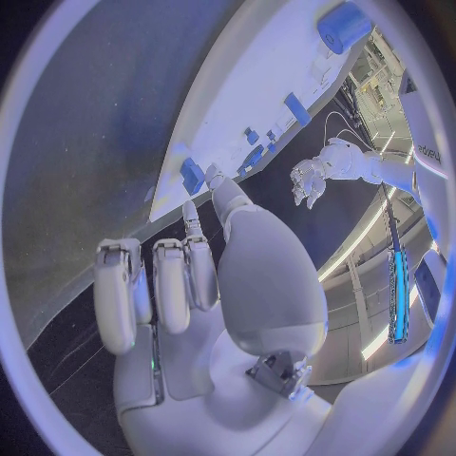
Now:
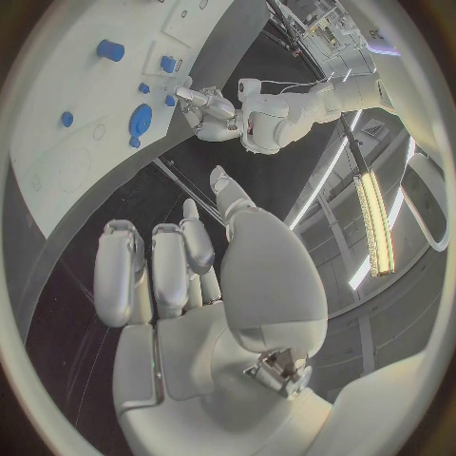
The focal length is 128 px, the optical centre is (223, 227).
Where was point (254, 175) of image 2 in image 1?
[297, 223]
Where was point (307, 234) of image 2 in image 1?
[329, 293]
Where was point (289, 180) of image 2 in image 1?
[327, 236]
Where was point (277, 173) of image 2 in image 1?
[318, 227]
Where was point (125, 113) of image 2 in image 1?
[251, 147]
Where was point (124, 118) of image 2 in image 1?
[248, 150]
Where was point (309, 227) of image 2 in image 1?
[333, 287]
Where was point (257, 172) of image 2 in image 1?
[301, 221]
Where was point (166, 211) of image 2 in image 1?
[214, 229]
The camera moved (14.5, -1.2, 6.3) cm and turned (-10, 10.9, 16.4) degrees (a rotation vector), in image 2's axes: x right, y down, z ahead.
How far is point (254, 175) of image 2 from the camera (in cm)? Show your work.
Same point in image 1: (297, 223)
Lens distortion: too large to triangulate
Depth by eye ≈ 113.8 cm
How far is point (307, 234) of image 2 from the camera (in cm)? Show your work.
Same point in image 1: (329, 293)
Lens distortion: too large to triangulate
Depth by eye ≈ 257.4 cm
